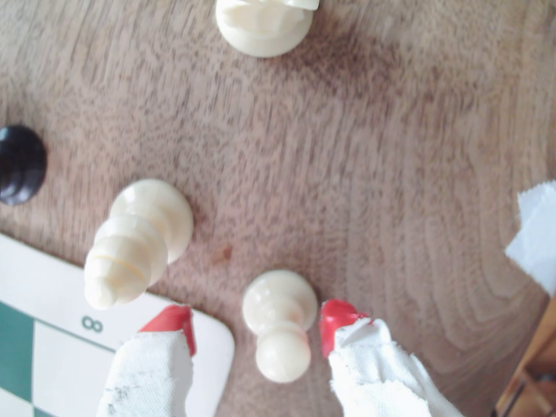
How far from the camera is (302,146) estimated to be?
0.359ft

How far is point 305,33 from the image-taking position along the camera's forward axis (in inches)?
3.84

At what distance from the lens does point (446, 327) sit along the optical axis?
0.120 metres

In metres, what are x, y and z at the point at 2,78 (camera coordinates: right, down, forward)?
(-0.074, -0.036, 0.103)

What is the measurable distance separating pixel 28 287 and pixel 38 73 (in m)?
0.059

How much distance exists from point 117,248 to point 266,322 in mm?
42

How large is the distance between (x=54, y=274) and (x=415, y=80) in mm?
105

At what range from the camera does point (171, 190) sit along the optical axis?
0.109 metres

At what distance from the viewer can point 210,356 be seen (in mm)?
119

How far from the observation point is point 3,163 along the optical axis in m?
0.093

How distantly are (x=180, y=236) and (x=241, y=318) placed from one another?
0.028 m

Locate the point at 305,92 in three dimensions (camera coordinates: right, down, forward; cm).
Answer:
(0.6, -2.7, 10.6)

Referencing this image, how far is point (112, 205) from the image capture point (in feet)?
0.359

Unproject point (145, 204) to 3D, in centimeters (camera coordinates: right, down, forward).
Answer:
(-2.9, -0.1, 10.3)

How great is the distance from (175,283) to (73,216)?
0.105ft

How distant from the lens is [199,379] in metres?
0.121

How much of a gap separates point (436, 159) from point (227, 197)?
51mm

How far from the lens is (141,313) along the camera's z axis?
0.385 ft
